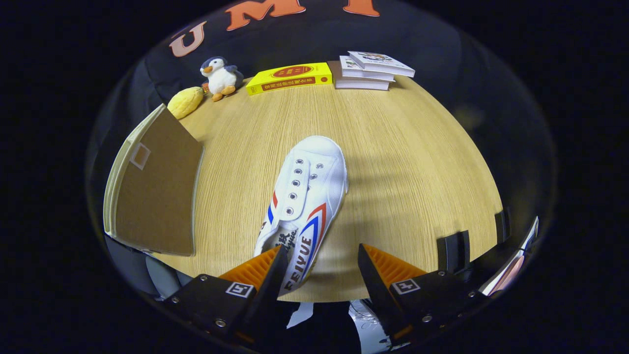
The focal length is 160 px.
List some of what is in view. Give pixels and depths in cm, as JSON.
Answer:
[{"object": "light wood-grain desk", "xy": [403, 162], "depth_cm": 23.1}]

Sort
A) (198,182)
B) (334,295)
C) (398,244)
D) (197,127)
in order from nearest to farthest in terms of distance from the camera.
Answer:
1. (334,295)
2. (398,244)
3. (198,182)
4. (197,127)

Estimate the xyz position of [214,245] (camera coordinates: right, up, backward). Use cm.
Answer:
(-16.0, -10.8, -19.0)

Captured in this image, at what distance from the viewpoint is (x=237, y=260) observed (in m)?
0.179

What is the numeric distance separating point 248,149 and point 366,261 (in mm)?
274

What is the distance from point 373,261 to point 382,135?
0.240 meters

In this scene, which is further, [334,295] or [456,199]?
[456,199]

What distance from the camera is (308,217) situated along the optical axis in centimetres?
15.8

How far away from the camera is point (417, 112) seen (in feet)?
0.981

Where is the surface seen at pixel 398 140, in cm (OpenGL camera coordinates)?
(14.0, 8.9, -25.4)

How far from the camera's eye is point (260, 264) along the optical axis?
10.5cm

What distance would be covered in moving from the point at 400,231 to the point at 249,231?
0.202 m

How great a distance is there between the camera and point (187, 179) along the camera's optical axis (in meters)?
0.216

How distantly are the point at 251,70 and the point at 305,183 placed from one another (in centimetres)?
76.1

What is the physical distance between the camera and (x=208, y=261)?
177 mm

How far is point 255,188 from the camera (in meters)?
0.230

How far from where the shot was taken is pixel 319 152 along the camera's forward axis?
197 millimetres

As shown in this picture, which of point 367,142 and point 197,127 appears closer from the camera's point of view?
point 367,142
